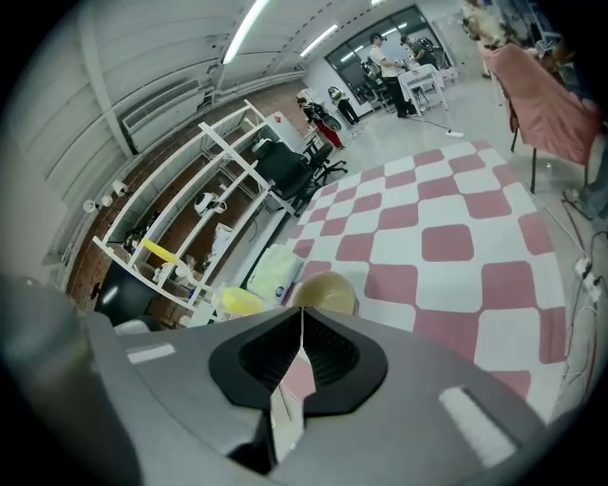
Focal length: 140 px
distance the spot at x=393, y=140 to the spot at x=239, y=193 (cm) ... 272
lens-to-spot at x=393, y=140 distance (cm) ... 175
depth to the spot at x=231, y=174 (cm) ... 224
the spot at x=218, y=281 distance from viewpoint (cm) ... 206
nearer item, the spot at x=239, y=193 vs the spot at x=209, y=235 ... spot at x=209, y=235
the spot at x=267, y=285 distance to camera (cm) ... 33
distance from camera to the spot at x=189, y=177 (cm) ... 182
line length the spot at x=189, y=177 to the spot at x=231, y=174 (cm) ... 71
